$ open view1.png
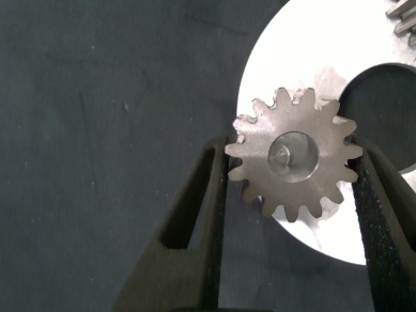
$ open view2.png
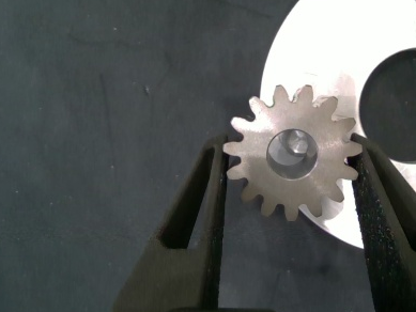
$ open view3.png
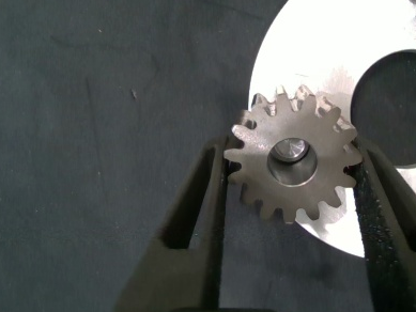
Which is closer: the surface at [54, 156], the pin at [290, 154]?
the pin at [290, 154]
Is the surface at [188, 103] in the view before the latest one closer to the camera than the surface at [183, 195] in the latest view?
no
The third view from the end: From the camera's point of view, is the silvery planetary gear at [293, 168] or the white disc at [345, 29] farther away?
the white disc
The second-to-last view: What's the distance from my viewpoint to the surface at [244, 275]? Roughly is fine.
174 mm
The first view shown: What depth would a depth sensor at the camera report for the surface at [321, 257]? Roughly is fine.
167 mm
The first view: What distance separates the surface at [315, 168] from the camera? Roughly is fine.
101 mm
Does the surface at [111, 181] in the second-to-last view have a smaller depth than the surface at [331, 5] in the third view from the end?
no
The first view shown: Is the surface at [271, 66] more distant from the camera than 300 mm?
no
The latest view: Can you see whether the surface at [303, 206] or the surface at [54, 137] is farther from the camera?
the surface at [54, 137]
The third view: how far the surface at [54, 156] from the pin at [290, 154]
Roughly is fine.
114 mm
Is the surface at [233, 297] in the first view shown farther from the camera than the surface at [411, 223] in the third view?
yes
